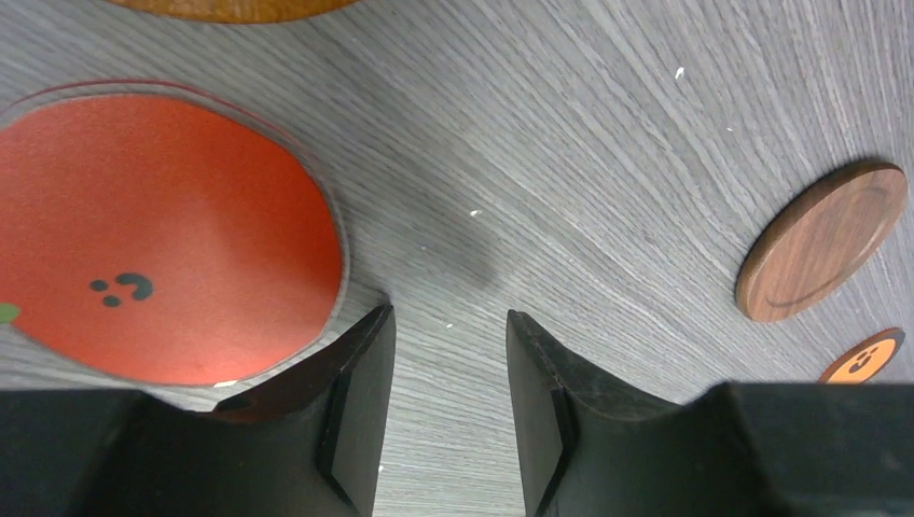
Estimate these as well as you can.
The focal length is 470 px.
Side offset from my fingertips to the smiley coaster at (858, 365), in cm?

Right 31.9 centimetres

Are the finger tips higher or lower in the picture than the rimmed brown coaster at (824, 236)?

Lower

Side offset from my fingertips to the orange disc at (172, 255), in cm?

Left 6.5 centimetres

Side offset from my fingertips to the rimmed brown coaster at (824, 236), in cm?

Right 17.3 centimetres

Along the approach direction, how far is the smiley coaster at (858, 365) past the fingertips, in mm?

86 millimetres

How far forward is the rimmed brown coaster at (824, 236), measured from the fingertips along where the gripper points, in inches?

2.4 inches

